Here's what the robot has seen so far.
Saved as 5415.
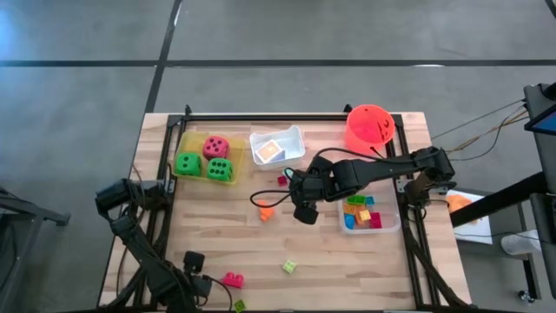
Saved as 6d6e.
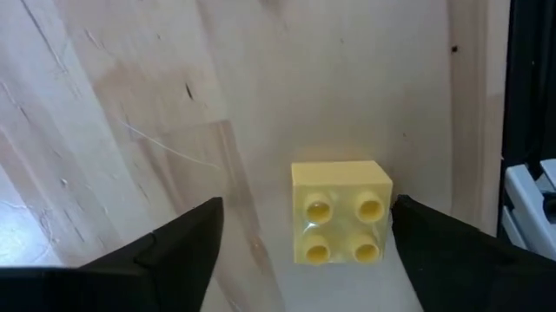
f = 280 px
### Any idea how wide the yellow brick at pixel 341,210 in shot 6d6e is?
roughly 3.2 cm

